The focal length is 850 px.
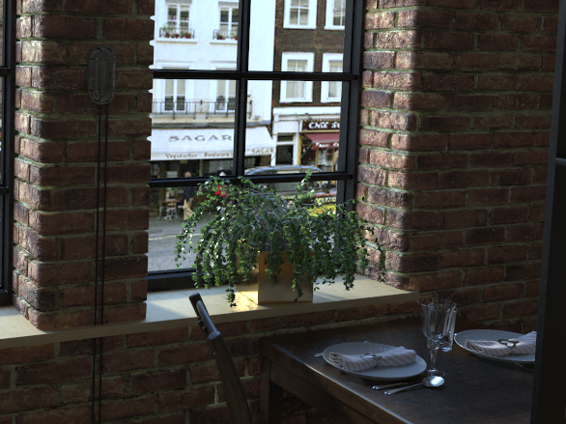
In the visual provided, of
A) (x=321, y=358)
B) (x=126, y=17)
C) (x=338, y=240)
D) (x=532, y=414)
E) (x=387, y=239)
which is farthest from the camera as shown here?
(x=387, y=239)

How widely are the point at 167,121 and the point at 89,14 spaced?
1.84ft

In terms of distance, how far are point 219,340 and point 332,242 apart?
87cm

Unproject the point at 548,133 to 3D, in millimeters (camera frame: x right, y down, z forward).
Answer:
(899, -277, 3125)

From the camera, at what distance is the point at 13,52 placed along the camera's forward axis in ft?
7.46

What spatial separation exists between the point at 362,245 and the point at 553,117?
64.2 inches

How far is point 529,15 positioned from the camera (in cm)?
299

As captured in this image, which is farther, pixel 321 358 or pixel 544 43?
pixel 544 43

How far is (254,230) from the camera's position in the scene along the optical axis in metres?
2.64

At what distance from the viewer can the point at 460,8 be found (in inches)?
111

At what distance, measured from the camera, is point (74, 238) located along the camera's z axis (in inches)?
87.4

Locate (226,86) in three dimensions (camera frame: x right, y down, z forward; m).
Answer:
(-0.18, -0.40, 2.72)

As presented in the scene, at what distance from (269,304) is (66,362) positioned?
649 millimetres

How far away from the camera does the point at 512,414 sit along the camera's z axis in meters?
2.18

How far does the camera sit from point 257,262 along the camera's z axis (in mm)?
2583

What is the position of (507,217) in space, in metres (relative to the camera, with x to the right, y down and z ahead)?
(0.75, 0.01, 3.08)

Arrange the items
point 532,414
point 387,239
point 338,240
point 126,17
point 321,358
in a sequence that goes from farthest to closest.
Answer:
point 387,239, point 338,240, point 321,358, point 126,17, point 532,414

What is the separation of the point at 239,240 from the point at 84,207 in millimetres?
638

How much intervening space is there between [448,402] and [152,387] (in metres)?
0.79

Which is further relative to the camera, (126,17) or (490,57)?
(490,57)

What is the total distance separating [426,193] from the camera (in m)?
2.87

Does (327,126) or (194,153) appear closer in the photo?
(194,153)

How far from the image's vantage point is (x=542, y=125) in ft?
10.2
